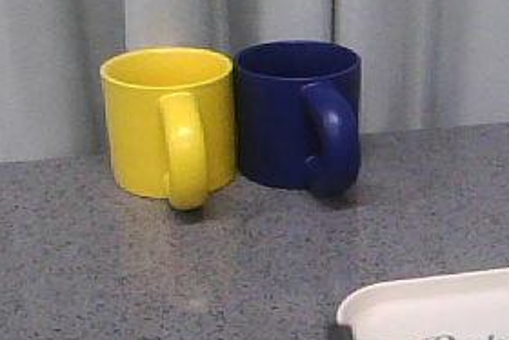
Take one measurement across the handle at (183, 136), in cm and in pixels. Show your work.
Real size ≈ 7.2 cm
Opposite edges: (180, 93), (189, 208)
Apparent size = √((189 - 180)² + (208 - 93)²) = 115 px
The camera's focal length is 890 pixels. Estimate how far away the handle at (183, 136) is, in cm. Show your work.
Distance = focal length × real size / apparent size = 890 × 7.2 / 115 = 55.7 cm
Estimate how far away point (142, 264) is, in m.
0.527
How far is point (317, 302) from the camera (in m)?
0.487
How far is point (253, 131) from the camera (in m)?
0.609
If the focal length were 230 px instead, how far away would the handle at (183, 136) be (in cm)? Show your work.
Distance = focal length × real size / apparent size = 230 × 7.2 / 115 = 14.4 cm
